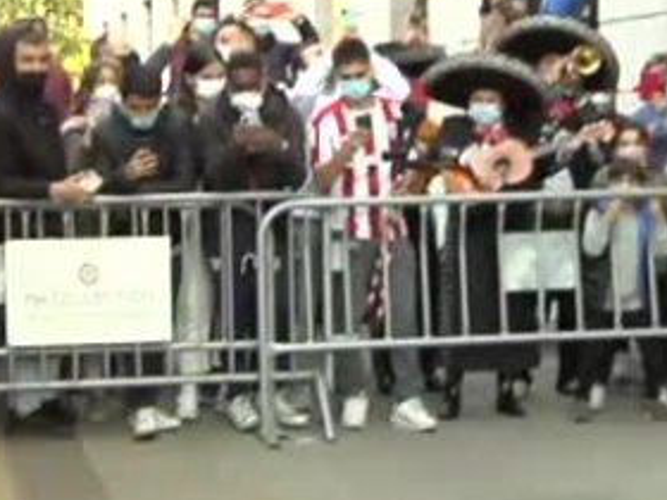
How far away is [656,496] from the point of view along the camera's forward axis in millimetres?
8066

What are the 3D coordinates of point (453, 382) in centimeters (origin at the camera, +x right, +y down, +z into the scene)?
(60, 66, 983)

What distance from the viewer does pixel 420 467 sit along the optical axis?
868 centimetres

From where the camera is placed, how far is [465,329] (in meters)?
9.71

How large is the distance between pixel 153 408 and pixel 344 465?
1283mm

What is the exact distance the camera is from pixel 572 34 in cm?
1190

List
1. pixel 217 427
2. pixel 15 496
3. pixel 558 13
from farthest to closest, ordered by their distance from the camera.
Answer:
pixel 558 13, pixel 217 427, pixel 15 496

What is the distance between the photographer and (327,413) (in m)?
9.45

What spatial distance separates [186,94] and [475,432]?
9.03 ft

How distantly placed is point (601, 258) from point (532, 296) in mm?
396

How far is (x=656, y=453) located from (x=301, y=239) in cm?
199

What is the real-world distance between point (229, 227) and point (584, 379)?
6.61 ft

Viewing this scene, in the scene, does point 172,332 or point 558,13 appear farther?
point 558,13

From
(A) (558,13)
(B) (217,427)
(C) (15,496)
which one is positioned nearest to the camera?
(C) (15,496)

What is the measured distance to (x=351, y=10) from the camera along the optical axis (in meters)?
22.9

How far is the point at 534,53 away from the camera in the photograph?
12.1 m

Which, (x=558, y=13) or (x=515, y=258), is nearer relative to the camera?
(x=515, y=258)

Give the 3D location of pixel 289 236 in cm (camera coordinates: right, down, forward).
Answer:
(-22, -6, 965)

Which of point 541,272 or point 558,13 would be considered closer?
point 541,272

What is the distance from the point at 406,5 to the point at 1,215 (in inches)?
477

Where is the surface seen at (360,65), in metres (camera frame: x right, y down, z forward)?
(0.14, -0.93, 9.85)

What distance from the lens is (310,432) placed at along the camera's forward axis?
31.2 ft

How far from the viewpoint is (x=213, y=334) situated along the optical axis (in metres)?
9.78
